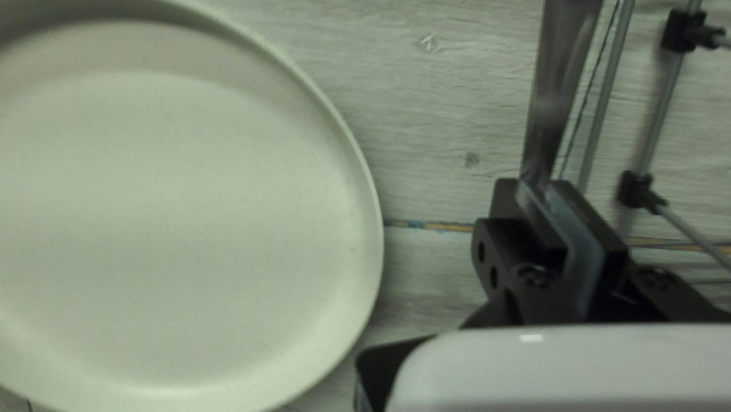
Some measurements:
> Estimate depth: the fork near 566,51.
The distance from the camera to the fork near 566,51 comes out to 133 millimeters.
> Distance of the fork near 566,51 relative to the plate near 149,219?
The fork near 566,51 lies at a distance from the plate near 149,219 of about 230 millimeters.
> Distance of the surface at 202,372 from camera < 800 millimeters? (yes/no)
yes
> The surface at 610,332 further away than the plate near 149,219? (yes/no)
no
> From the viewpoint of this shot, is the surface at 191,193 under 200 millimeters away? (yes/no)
no
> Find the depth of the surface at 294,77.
The surface at 294,77 is at a depth of 242 millimeters.
